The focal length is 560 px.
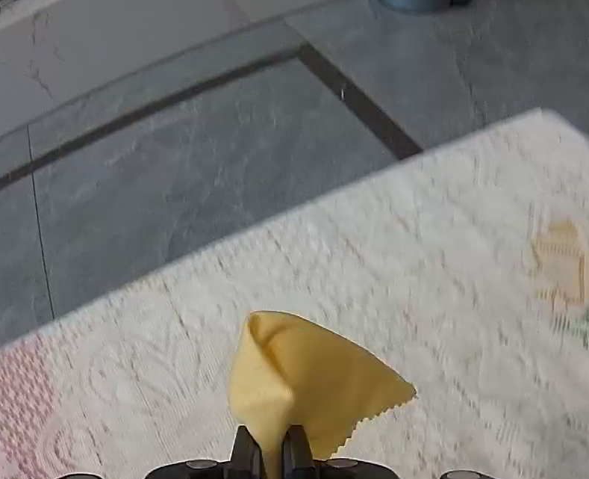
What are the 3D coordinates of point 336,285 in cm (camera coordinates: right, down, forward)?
(3.0, 3.3, 40.5)

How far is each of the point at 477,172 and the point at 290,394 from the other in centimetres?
37.1

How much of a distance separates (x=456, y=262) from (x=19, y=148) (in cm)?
127.2

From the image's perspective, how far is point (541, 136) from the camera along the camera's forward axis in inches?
18.87

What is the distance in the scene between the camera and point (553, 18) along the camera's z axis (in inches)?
53.95

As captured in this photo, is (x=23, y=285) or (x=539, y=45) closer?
(x=23, y=285)

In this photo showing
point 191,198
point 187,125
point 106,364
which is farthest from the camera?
point 187,125

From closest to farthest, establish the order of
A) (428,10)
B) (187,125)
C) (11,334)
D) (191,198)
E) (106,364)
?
(106,364), (11,334), (191,198), (187,125), (428,10)

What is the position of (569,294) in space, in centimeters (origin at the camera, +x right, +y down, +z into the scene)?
(19.9, 3.5, 36.8)

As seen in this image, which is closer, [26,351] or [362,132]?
[26,351]

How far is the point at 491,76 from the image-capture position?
1.208 meters

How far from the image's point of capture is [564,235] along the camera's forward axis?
40.2 cm

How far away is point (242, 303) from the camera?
15.93 inches

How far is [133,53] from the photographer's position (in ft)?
4.626

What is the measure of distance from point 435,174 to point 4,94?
4.160 feet

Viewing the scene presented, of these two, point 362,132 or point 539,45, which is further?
point 539,45

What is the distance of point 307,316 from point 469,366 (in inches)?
4.66

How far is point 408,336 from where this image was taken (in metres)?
0.368

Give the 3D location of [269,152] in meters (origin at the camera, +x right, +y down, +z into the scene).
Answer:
(-0.049, -0.177, 1.129)

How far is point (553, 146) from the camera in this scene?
18.45 inches

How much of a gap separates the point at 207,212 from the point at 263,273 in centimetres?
64.4

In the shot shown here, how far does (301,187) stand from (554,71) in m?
0.703

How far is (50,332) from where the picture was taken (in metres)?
0.418
